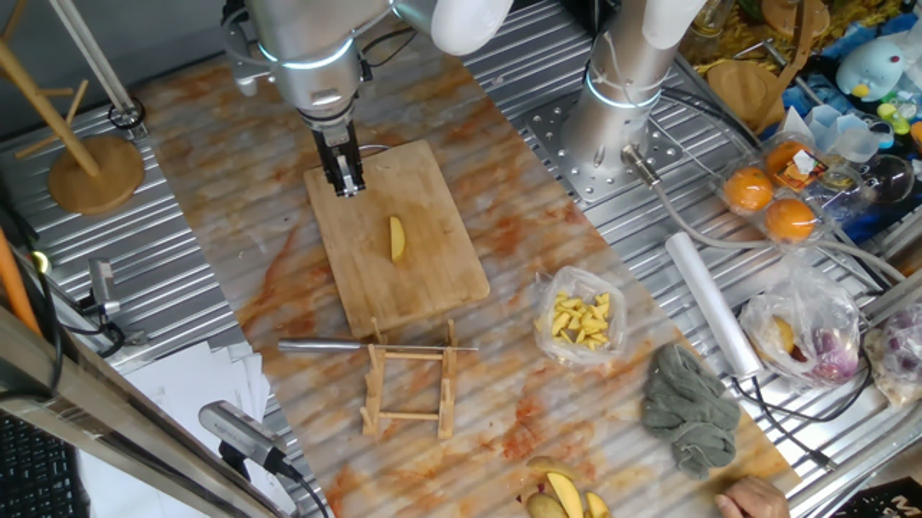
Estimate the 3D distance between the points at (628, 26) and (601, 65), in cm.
9.6
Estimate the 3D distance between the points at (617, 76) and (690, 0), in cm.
16.5
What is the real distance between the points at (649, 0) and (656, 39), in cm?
7.7
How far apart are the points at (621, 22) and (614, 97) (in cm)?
13.5
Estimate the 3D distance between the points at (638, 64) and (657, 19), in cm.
9.9
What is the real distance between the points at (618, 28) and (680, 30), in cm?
8.8
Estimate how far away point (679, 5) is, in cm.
89.3
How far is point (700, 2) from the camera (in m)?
0.922
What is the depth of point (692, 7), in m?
0.919
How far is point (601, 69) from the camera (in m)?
1.052
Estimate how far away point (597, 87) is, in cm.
108.5
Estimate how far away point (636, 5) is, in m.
0.916
